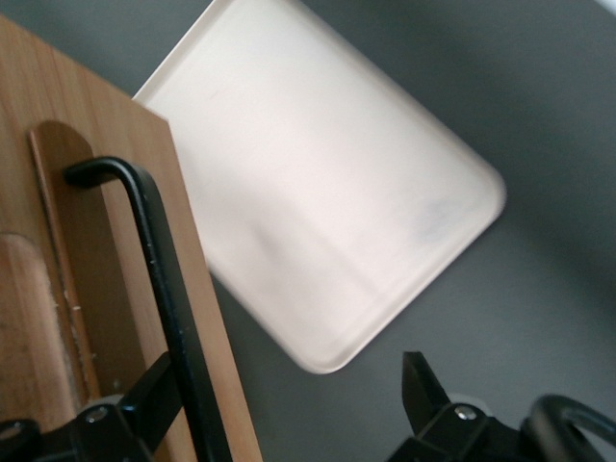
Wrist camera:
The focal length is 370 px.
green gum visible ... No
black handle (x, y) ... (168, 289)
